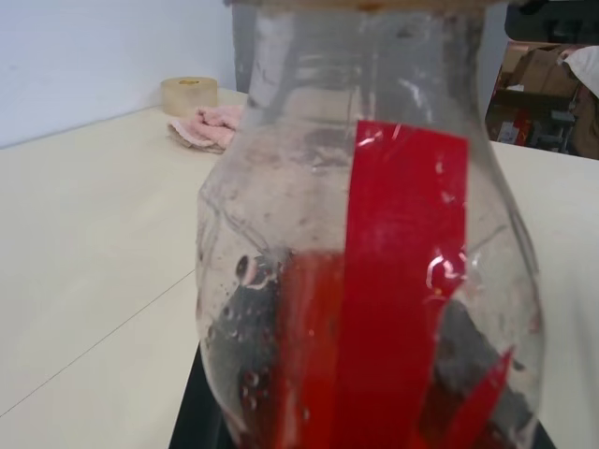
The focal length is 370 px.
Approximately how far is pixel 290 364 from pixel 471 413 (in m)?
0.038

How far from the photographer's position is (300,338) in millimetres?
75

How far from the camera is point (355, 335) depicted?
78 millimetres

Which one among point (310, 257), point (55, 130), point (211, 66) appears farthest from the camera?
point (211, 66)

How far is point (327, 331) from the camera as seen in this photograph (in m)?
0.076

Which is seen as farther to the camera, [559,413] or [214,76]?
[214,76]

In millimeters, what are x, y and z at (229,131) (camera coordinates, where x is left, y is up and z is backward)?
(95, 131, -507)

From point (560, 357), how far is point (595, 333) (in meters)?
0.046

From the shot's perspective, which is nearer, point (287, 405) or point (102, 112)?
point (287, 405)

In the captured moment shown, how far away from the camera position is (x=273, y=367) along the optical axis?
7.8 centimetres

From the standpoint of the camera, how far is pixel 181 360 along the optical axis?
0.235 meters

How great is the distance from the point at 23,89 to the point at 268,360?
0.625 meters

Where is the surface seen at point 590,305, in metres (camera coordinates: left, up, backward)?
(-0.234, -0.063, -0.293)

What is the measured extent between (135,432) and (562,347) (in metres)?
0.281

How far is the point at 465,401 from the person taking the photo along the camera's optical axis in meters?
0.076

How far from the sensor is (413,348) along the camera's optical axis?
0.078 meters

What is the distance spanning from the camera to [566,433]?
208 mm

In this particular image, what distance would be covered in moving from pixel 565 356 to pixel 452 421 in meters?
0.237

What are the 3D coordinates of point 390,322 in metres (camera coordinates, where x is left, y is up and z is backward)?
(-0.021, -0.021, -0.083)

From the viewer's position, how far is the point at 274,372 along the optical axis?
79 mm

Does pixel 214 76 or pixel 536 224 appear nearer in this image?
pixel 536 224

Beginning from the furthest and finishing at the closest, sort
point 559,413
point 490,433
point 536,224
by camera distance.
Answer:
point 536,224 > point 559,413 > point 490,433

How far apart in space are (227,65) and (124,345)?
73.6 cm
